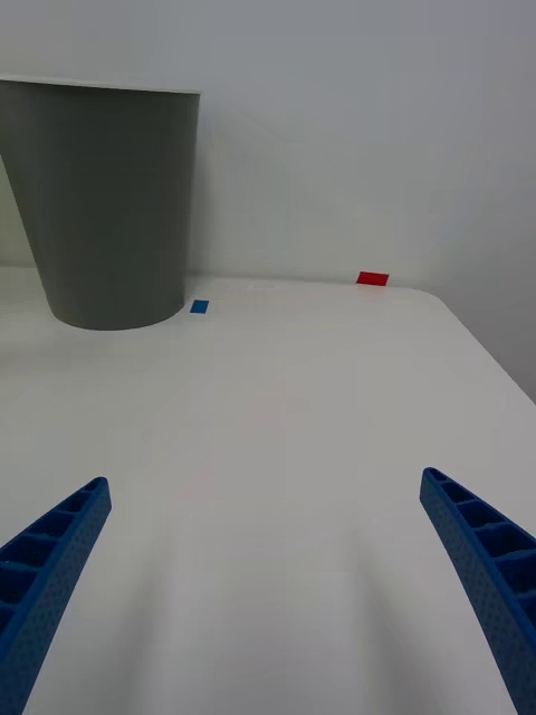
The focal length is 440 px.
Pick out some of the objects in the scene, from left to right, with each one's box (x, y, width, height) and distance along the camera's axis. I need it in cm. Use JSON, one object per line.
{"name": "gray trash bin", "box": [0, 80, 199, 250], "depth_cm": 38.1}
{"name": "blue tape piece", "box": [190, 299, 19, 15], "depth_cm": 54.0}
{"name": "red tape piece", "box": [356, 271, 33, 15], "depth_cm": 64.4}

